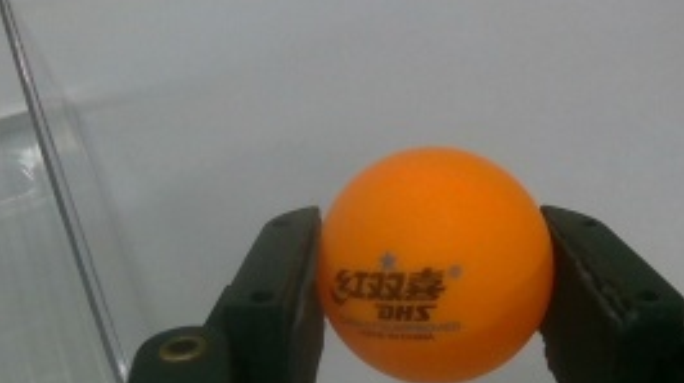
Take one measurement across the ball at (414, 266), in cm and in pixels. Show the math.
Physical size ≈ 3.3 cm
Edge pixels: (320, 266), (554, 266)
Size in pixels = 554 − 320 = 234 px
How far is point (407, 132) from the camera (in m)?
0.252
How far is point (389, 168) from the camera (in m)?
0.080
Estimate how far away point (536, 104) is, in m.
0.269
